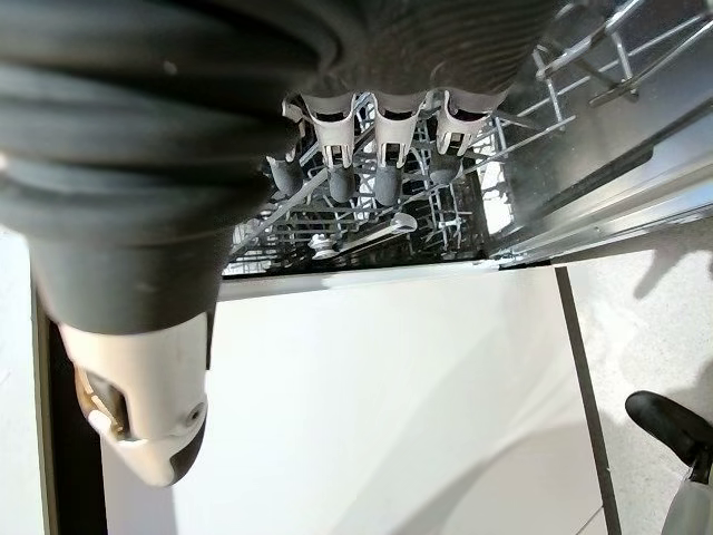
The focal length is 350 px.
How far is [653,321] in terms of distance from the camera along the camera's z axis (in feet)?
1.930

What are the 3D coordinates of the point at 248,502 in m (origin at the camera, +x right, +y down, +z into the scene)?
(-0.064, 0.154, 0.250)

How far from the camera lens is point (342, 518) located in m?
0.293

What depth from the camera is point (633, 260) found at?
60.9 cm

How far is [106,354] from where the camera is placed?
60mm

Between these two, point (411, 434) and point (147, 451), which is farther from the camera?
point (411, 434)

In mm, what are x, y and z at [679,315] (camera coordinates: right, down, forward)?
(534, 53, 562)

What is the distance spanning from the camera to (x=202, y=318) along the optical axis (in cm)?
6.7

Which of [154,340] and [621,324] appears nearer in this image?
[154,340]

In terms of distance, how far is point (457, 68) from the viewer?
76 millimetres

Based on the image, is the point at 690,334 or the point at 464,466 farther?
the point at 690,334

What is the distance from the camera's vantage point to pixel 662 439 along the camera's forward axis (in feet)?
1.800

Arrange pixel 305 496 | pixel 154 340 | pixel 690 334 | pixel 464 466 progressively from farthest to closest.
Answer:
pixel 690 334
pixel 464 466
pixel 305 496
pixel 154 340

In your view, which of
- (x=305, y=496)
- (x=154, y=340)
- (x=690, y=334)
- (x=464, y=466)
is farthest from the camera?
(x=690, y=334)

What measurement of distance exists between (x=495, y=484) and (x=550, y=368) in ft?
0.766

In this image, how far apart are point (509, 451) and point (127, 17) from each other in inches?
21.37

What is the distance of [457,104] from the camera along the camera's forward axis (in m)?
0.119

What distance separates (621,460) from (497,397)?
365 millimetres

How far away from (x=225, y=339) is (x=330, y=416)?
113mm

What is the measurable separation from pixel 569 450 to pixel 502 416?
0.633ft

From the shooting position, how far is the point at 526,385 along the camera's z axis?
51.8 cm

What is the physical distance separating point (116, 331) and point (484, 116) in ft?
0.435

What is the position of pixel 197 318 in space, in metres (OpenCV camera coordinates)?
(-0.026, 0.007, 0.066)
